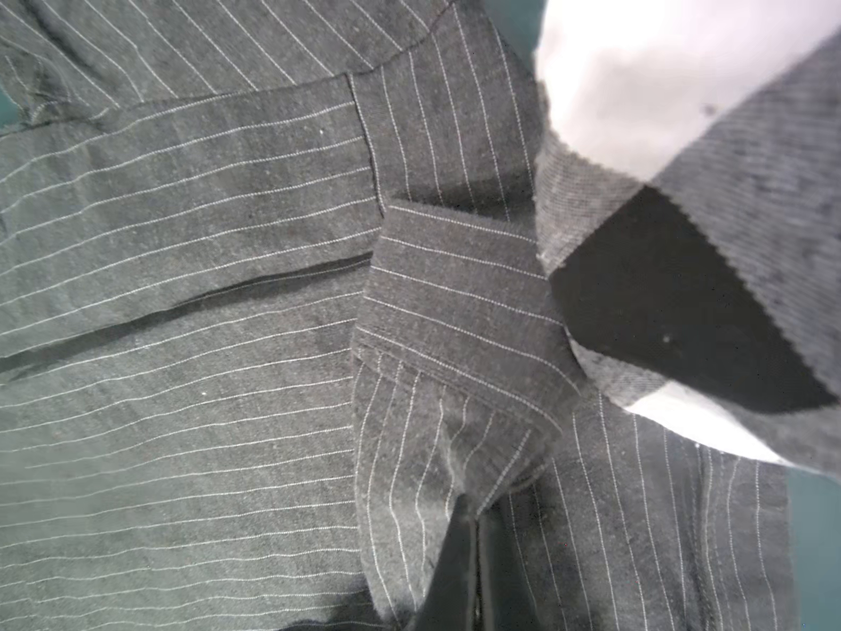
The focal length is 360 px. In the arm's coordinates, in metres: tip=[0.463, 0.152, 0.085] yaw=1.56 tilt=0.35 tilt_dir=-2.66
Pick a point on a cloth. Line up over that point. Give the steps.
Cloth: at (259, 350)
Spot straight below the gripper: (465, 488)
Gap right in the picture ≈ -0.101 m
Gap up in the picture ≈ 0.024 m
Picture right, in the arm's axes = (cos(yaw), sin(yaw)) = (cos(1.56), sin(1.56)) = (0.011, 1.000)
Picture up, in the arm's axes = (-sin(yaw), cos(yaw)) = (-1.000, 0.011)
Move = gap right · picture right + gap up · picture up = -0.101 · (0.011, 1.000) + 0.024 · (-1.000, 0.011) = (-0.025, -0.101) m
Goal = tip + move = (0.463, 0.152) + (-0.025, -0.101) = (0.438, 0.051) m
Distance to move = √((-0.025)² + (-0.101)²) = 0.104 m
Already lined up (within 0.02 m)? 0.104 ≥ 0.02, so no
